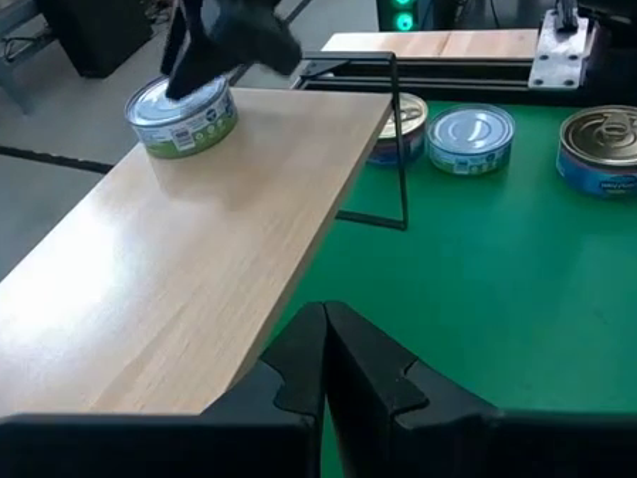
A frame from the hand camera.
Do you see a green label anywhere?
Yes
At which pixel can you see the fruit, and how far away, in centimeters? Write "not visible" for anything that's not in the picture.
not visible
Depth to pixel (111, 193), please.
About 33.9 centimeters.
